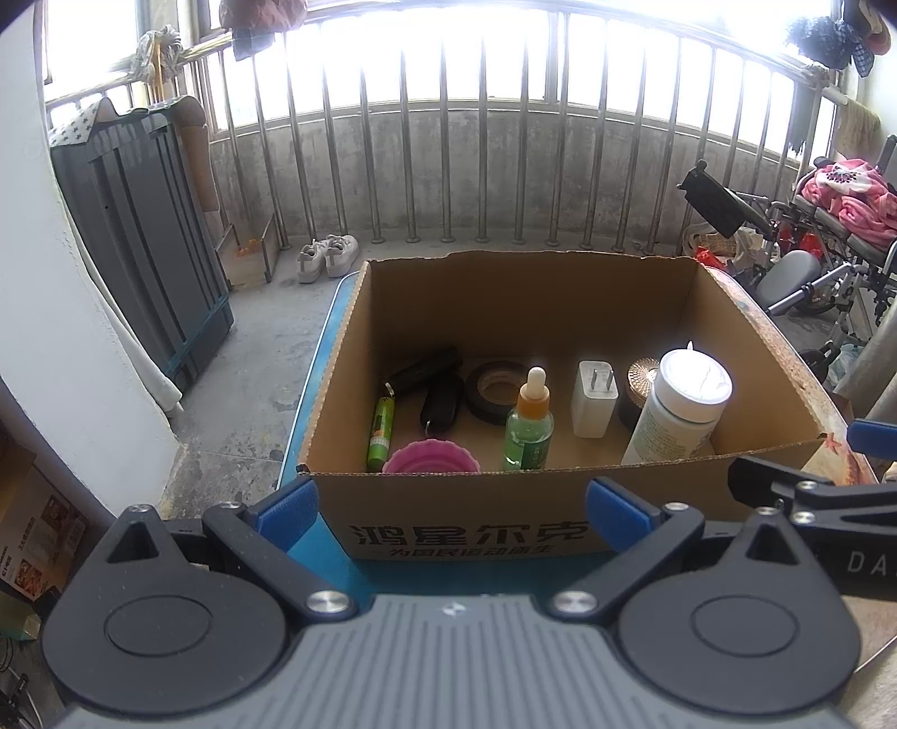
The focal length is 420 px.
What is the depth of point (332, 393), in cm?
25.7
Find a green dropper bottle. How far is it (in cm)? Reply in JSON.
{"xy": [530, 429], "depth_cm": 28.7}
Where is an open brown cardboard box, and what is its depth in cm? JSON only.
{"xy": [449, 522], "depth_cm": 22.8}
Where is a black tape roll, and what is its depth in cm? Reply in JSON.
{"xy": [496, 390], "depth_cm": 39.4}
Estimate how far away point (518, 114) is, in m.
1.391
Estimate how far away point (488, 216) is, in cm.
174.7
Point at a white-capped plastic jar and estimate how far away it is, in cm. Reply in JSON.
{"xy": [679, 413], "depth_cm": 24.1}
